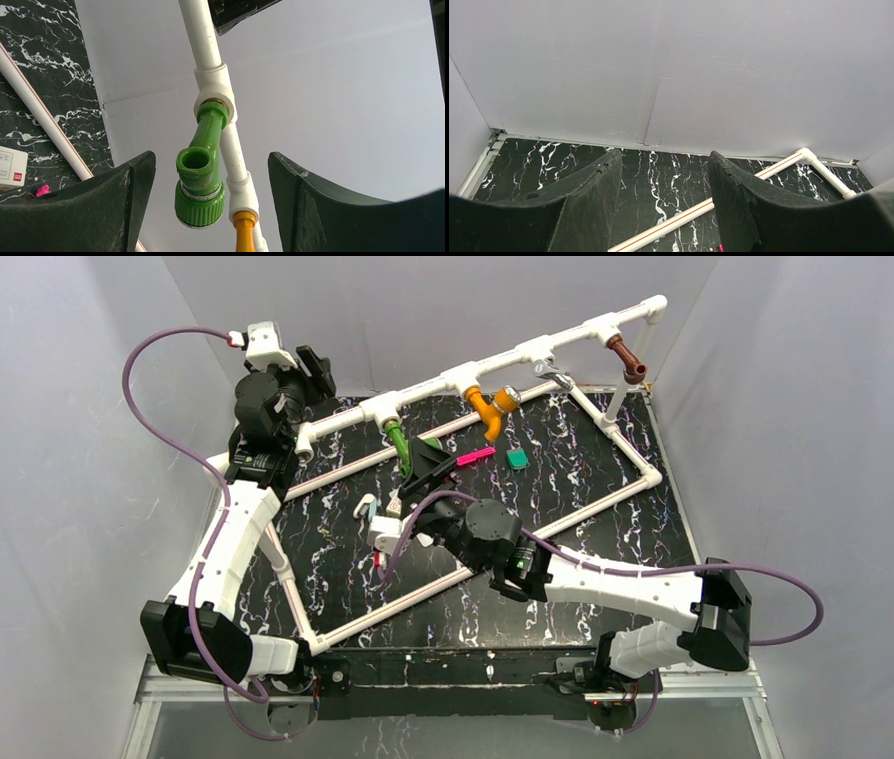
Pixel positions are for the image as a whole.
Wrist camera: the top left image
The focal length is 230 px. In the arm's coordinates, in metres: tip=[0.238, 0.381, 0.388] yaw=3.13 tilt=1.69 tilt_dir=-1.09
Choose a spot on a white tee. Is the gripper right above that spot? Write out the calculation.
White tee: at (214, 89)
Going straight down, the gripper lands at: (210, 155)
Offset right in the picture ~ -0.027 m
Offset up in the picture ~ 0.074 m
Picture right, in the arm's axes = (cos(yaw), sin(yaw)) = (cos(3.13), sin(3.13)) = (-1.000, 0.012)
Picture up, in the arm's axes = (-sin(yaw), cos(yaw)) = (-0.012, -1.000)
Move = offset right * picture right + offset up * picture up = -0.027 * (-1.000, 0.012) + 0.074 * (-0.012, -1.000) = (0.026, -0.074) m
New position = tip + move = (0.238, 0.381) + (0.026, -0.074) = (0.264, 0.307) m
Length of the move = sqrt(0.026**2 + (-0.074)**2) = 0.078 m
Lined up (within 0.02 m)? 0.078 >= 0.02, so no
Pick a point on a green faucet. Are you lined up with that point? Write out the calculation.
Green faucet: at (201, 178)
Going straight down, the gripper lands at: (210, 155)
Offset right in the picture ~ -0.003 m
Offset up in the picture ~ -0.030 m
Picture right, in the arm's axes = (cos(yaw), sin(yaw)) = (cos(3.13), sin(3.13)) = (-1.000, 0.012)
Picture up, in the arm's axes = (-sin(yaw), cos(yaw)) = (-0.012, -1.000)
Move = offset right * picture right + offset up * picture up = -0.003 * (-1.000, 0.012) + (-0.030) * (-0.012, -1.000) = (0.003, 0.030) m
New position = tip + move = (0.238, 0.381) + (0.003, 0.030) = (0.241, 0.411) m
Length of the move = sqrt(0.003**2 + 0.030**2) = 0.030 m
Lined up (within 0.02 m)? 0.030 >= 0.02, so no
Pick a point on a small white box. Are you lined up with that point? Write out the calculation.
Small white box: at (10, 167)
Going straight down, the gripper lands at: (210, 155)
Offset right in the picture ~ 0.024 m (as if seen from straight overhead; perspective puts the point's pixel left of the landing spot)
Offset up in the picture ~ 0.164 m (as if seen from straight overhead; perspective puts the point's pixel below the landing spot)
Picture right, in the arm's axes = (cos(yaw), sin(yaw)) = (cos(3.13), sin(3.13)) = (-1.000, 0.012)
Picture up, in the arm's axes = (-sin(yaw), cos(yaw)) = (-0.012, -1.000)
Move = offset right * picture right + offset up * picture up = 0.024 * (-1.000, 0.012) + 0.164 * (-0.012, -1.000) = (-0.026, -0.164) m
New position = tip + move = (0.238, 0.381) + (-0.026, -0.164) = (0.212, 0.217) m
Length of the move = sqrt((-0.026)**2 + (-0.164)**2) = 0.166 m
Lined up (within 0.02 m)? 0.166 >= 0.02, so no
